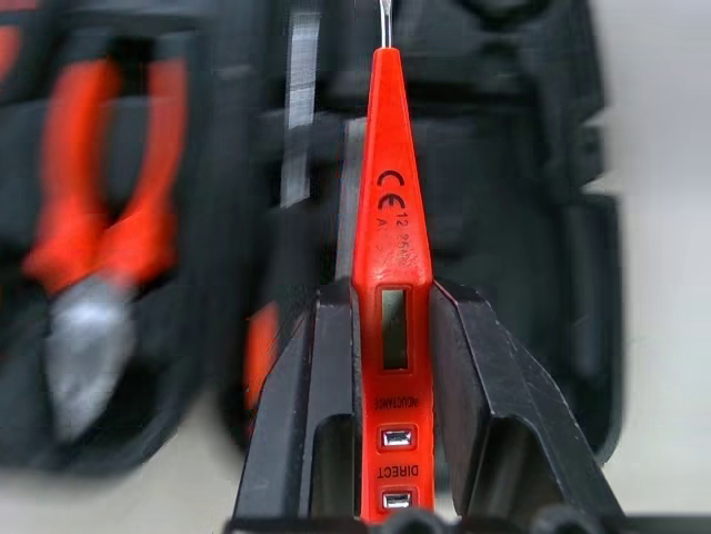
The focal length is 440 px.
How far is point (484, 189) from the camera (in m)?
0.176
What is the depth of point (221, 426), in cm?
13.9
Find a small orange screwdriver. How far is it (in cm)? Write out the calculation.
Pixel: (388, 223)
Endpoints: (352, 284), (432, 281)
Size in pixels = √((432 - 352)² + (284 - 281)²) = 80 px
Real size ≈ 1.7 cm
Distance = focal length × real size / size in pixels = 440 × 1.7 / 80 = 9.3 cm
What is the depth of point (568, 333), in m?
0.159
